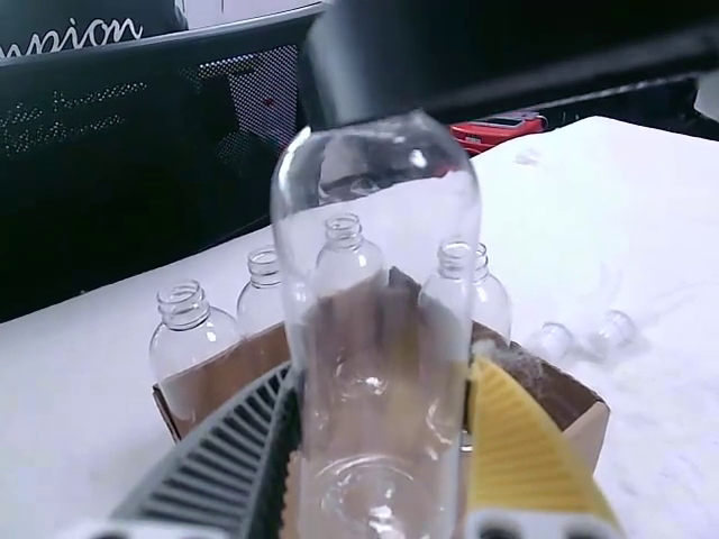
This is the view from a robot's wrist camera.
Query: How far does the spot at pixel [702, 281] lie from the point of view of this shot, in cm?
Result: 36.0 centimetres
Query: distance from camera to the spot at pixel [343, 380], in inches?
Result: 4.7 inches
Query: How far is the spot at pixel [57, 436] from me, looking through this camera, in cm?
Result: 30.5 centimetres
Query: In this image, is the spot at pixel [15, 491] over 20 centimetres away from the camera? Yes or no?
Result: Yes
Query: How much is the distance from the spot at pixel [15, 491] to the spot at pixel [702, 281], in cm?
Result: 45.4 centimetres
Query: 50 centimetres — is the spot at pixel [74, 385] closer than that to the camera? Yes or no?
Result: Yes
